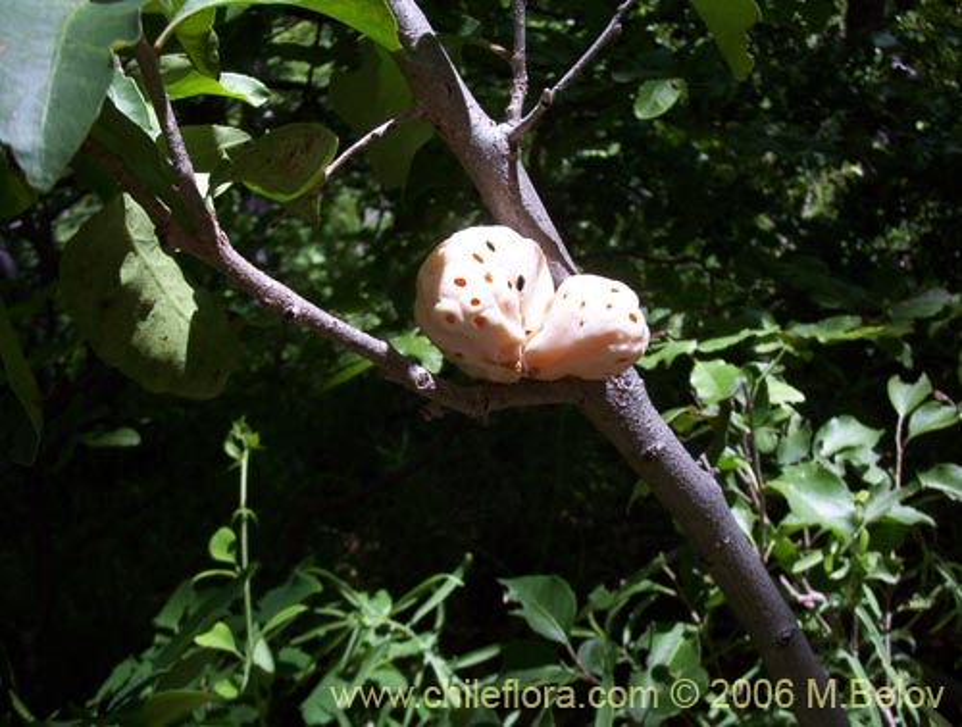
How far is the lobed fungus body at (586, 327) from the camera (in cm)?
21.0
